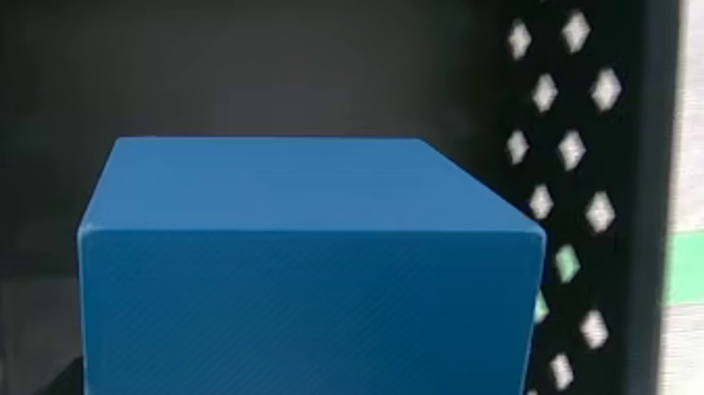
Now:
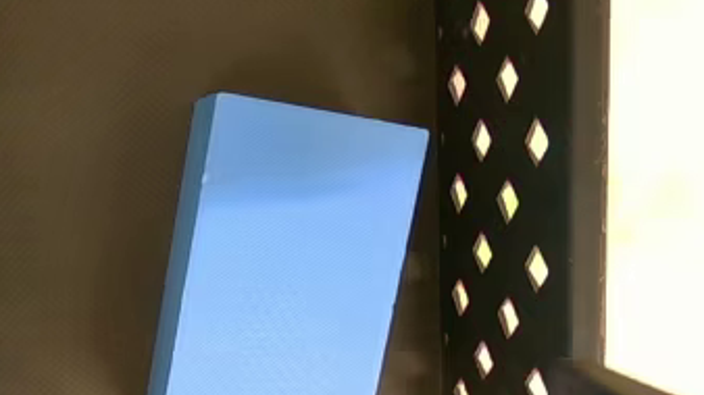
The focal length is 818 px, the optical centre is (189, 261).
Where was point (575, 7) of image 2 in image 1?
[646, 95]
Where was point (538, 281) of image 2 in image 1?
[595, 341]
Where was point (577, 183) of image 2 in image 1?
[639, 256]
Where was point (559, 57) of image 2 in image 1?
[628, 138]
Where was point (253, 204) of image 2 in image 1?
hidden
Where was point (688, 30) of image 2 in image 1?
out of view
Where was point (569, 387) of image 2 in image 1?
on the gripper
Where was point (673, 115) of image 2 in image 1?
out of view
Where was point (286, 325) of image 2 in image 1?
hidden
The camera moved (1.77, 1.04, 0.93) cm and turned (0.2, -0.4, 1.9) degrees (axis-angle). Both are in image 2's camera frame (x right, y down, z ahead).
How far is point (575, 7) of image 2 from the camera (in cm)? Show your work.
Match in image 1: (646, 95)
Lens distortion: small
With the camera's turn undone = (646, 95) rotated by (-0.2, 0.4, -1.9) degrees = (647, 82)
Shift in y = 82 - 7 = 75 px
Pixels from centre = 82 - 261 = -179 px
Depth = (focal length * move down - pixels from centre * move ahead) / shift = (818 * 1.04 - (-179) * 0.93) / 75 = (850.72 - (-166.47)) / 75 = 1017.19 / 75 = 13.6 cm
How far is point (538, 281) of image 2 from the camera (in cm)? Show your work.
Match in image 1: (595, 341)
Lens distortion: small
With the camera's turn undone = (595, 341) rotated by (-0.2, 0.4, -1.9) degrees = (605, 331)
Shift in x = 605 - 538 = 67 px
Pixels from centre = 605 - 189 = 416 px
Depth = (focal length * move right - pixels from centre * move ahead) / shift = (818 * 1.77 - 416 * 0.93) / 67 = (1447.86 - 386.88) / 67 = 1060.98 / 67 = 15.8 cm
